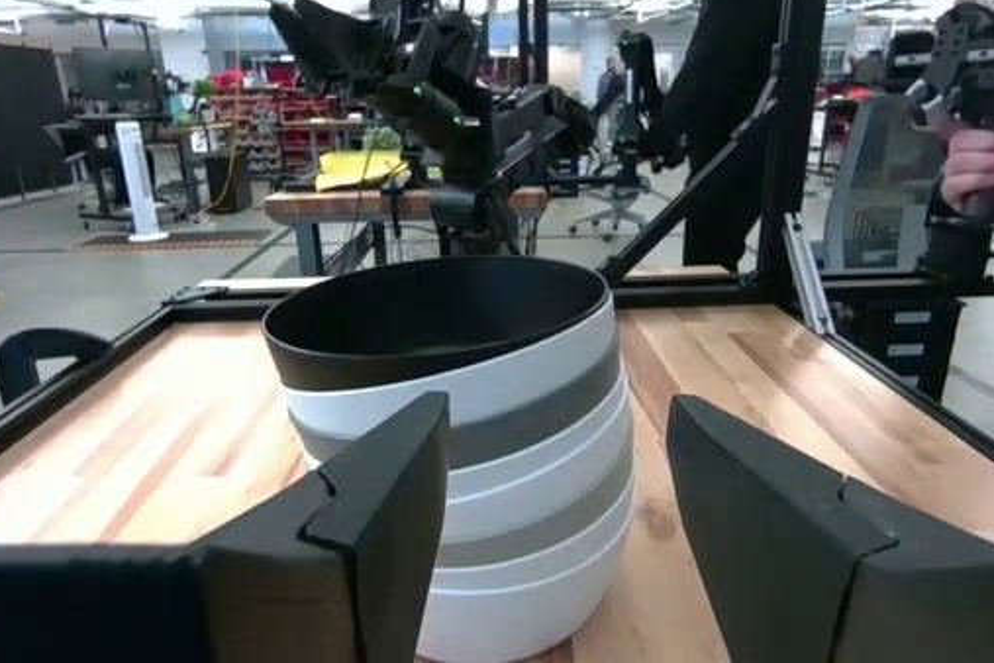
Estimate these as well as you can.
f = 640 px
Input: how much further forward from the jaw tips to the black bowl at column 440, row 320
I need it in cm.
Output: about 24.5 cm
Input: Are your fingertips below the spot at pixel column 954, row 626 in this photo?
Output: no
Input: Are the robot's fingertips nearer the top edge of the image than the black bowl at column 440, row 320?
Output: no
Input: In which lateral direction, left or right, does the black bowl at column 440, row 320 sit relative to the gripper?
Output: left
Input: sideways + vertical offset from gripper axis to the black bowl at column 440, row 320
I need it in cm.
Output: left by 5.2 cm and down by 7.2 cm
